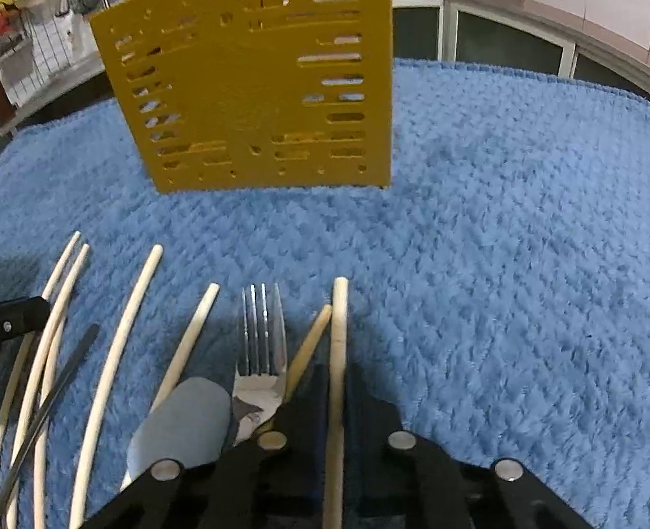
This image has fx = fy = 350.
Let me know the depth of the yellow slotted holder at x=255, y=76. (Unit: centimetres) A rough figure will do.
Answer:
15 centimetres
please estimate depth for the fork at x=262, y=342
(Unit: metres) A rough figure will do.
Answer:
0.13 metres
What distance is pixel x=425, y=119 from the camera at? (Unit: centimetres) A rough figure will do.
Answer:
24 centimetres
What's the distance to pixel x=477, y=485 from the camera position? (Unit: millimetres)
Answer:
60 millimetres
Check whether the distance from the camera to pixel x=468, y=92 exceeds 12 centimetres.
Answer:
yes
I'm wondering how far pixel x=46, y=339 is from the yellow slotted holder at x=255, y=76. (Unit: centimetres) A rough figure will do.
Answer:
17 centimetres
